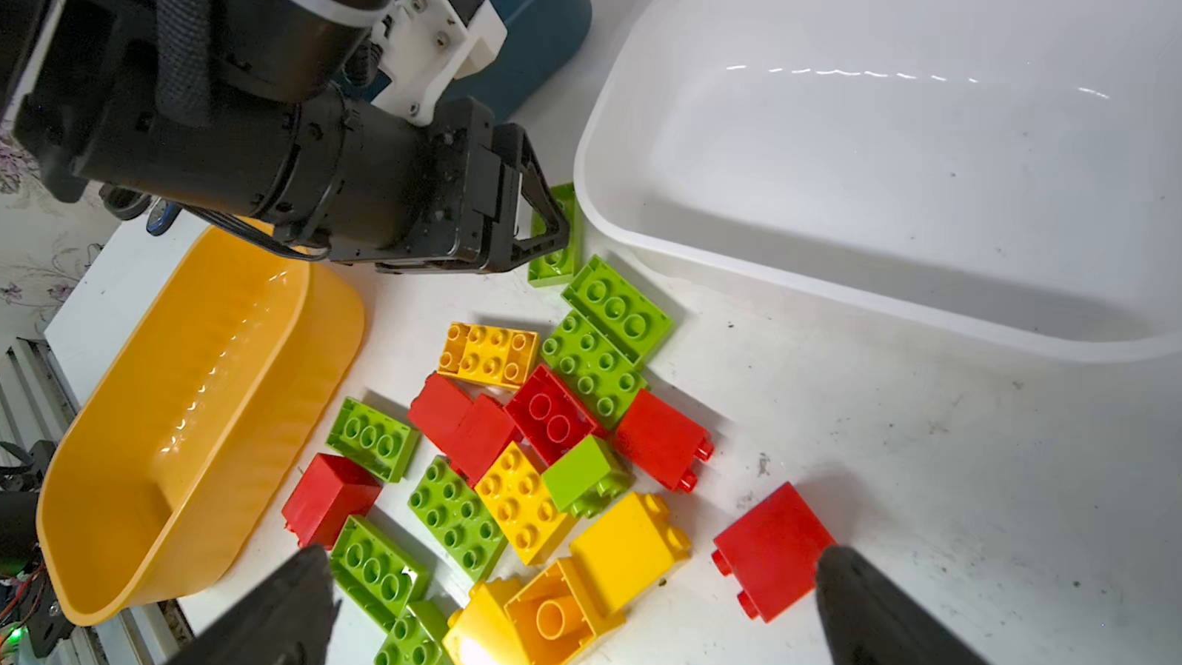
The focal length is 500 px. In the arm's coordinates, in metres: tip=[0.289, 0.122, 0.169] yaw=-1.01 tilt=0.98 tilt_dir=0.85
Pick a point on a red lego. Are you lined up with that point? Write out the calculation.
Red lego: pixel (775, 541)
Going straight down, the gripper lands at: (704, 554)
Offset right in the picture ≈ 0.032 m
Offset up in the picture ≈ 0.004 m
Picture right, in the arm's axes = (cos(yaw), sin(yaw)) = (cos(-1.01), sin(-1.01)) = (0.532, -0.847)
Picture up, in the arm's axes = (-sin(yaw), cos(yaw)) = (0.847, 0.532)
Move = offset right × picture right + offset up × picture up = 0.032 × (0.532, -0.847) + 0.004 × (0.847, 0.532) = (0.020, -0.025) m
Target = tip + move = (0.289, 0.122) + (0.020, -0.025) = (0.309, 0.097) m
Distance to move = √(0.020² + (-0.025)²) = 0.032 m
Lined up (within 0.02 m)? 0.032 ≥ 0.02, so no
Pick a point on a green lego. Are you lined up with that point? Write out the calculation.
Green lego: pixel (449, 507)
Going straight down, the gripper lands at: (704, 554)
Offset right in the picture ≈ -0.138 m
Offset up in the picture ≈ 0.023 m
Picture right, in the arm's axes = (cos(yaw), sin(yaw)) = (cos(-1.01), sin(-1.01)) = (0.532, -0.847)
Picture up, in the arm's axes = (-sin(yaw), cos(yaw)) = (0.847, 0.532)
Move = offset right × picture right + offset up × picture up = -0.138 × (0.532, -0.847) + 0.023 × (0.847, 0.532) = (-0.054, 0.129) m
Target = tip + move = (0.289, 0.122) + (-0.054, 0.129) = (0.235, 0.251) m
Distance to move = √((-0.054)² + 0.129²) = 0.140 m
Lined up (within 0.02 m)? 0.140 ≥ 0.02, so no
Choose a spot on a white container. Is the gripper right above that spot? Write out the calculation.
White container: pixel (963, 137)
Going straight down, the gripper lands at: (704, 554)
Offset right in the picture ≈ 0.149 m
Offset up in the picture ≈ 0.173 m
Picture right, in the arm's axes = (cos(yaw), sin(yaw)) = (cos(-1.01), sin(-1.01)) = (0.532, -0.847)
Picture up, in the arm's axes = (-sin(yaw), cos(yaw)) = (0.847, 0.532)
Move = offset right × picture right + offset up × picture up = 0.149 × (0.532, -0.847) + 0.173 × (0.847, 0.532) = (0.226, -0.034) m
Target = tip + move = (0.289, 0.122) + (0.226, -0.034) = (0.515, 0.088) m
Distance to move = √(0.226² + (-0.034)²) = 0.229 m
Lined up (within 0.02 m)? 0.229 ≥ 0.02, so no
